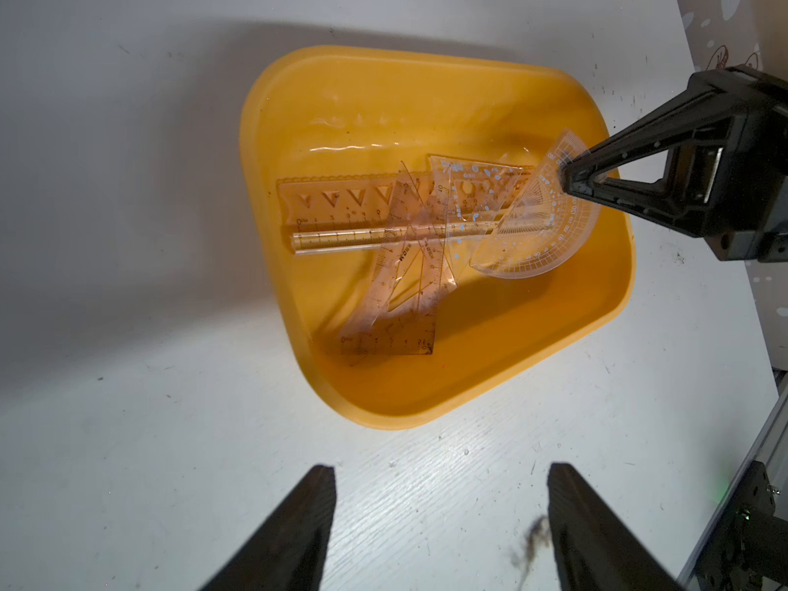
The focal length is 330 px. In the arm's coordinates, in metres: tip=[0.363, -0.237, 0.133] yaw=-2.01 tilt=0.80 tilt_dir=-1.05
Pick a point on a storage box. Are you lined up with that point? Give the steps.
Storage box: at (483, 383)
Where the gripper would land, going straight down: (379, 434)
Offset right in the picture ≈ 0.054 m
Offset up in the picture ≈ 0.017 m
Picture right, in the arm's axes = (cos(yaw), sin(yaw)) = (cos(-2.01), sin(-2.01)) = (-0.425, -0.905)
Picture up, in the arm's axes = (-sin(yaw), cos(yaw)) = (0.905, -0.425)
Move = offset right × picture right + offset up × picture up = 0.054 × (-0.425, -0.905) + 0.017 × (0.905, -0.425) = (-0.008, -0.056) m
Target = tip + move = (0.363, -0.237) + (-0.008, -0.056) = (0.355, -0.293) m
Length of the move = √((-0.008)² + (-0.056)²) = 0.057 m
Lined up (within 0.02 m)? 0.057 ≥ 0.02, so no
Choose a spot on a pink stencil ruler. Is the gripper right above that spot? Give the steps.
Pink stencil ruler: at (333, 202)
Where the gripper would land, going straight down: (379, 434)
Offset right in the picture ≈ -0.012 m
Offset up in the picture ≈ 0.115 m
Picture right, in the arm's axes = (cos(yaw), sin(yaw)) = (cos(-2.01), sin(-2.01)) = (-0.425, -0.905)
Picture up, in the arm's axes = (-sin(yaw), cos(yaw)) = (0.905, -0.425)
Move = offset right × picture right + offset up × picture up = -0.012 × (-0.425, -0.905) + 0.115 × (0.905, -0.425) = (0.109, -0.038) m
Target = tip + move = (0.363, -0.237) + (0.109, -0.038) = (0.472, -0.275) m
Length of the move = √(0.109² + (-0.038)²) = 0.115 m
Lined up (within 0.02 m)? 0.115 ≥ 0.02, so no
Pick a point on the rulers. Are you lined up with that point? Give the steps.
Rulers: at (391, 239)
Where the gripper would land, going straight down: (379, 434)
Offset right in the picture ≈ 0.024 m
Offset up in the picture ≈ 0.099 m
Picture right, in the arm's axes = (cos(yaw), sin(yaw)) = (cos(-2.01), sin(-2.01)) = (-0.425, -0.905)
Picture up, in the arm's axes = (-sin(yaw), cos(yaw)) = (0.905, -0.425)
Move = offset right × picture right + offset up × picture up = 0.024 × (-0.425, -0.905) + 0.099 × (0.905, -0.425) = (0.079, -0.064) m
Target = tip + move = (0.363, -0.237) + (0.079, -0.064) = (0.442, -0.301) m
Length of the move = √(0.079² + (-0.064)²) = 0.102 m
Lined up (within 0.02 m)? 0.102 ≥ 0.02, so no
